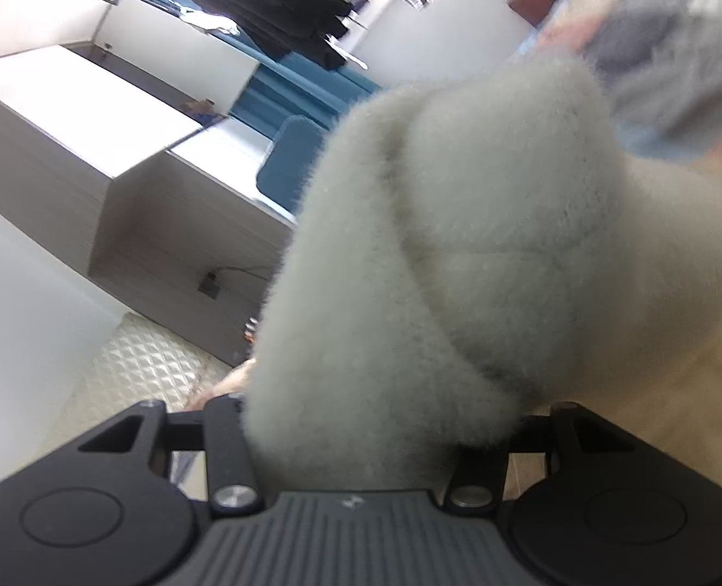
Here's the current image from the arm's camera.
<question>need distance the point at (430,461) to the point at (46,445)
[A] 1.94 meters
[B] 0.77 meters
[C] 3.07 meters
[D] 1.22 meters</question>
<answer>D</answer>
<question>How much extra depth does the point at (390,57) have over the point at (46,445)?
[A] 0.33 meters
[B] 0.60 meters
[C] 0.18 meters
[D] 1.08 meters</question>
<answer>D</answer>
<question>Out of the point at (430,461) and the point at (75,20), which is closer in?
[A] the point at (430,461)
[B] the point at (75,20)</question>
<answer>A</answer>
<question>Taking the point at (481,393) as the reference, how far behind it is the point at (112,38) in depth?
[A] 0.81 meters
[B] 1.61 meters</question>
<answer>B</answer>
<question>Along the viewing direction, how far away is the point at (242,47)?
[A] 0.90 meters
[B] 1.77 meters</question>
<answer>B</answer>
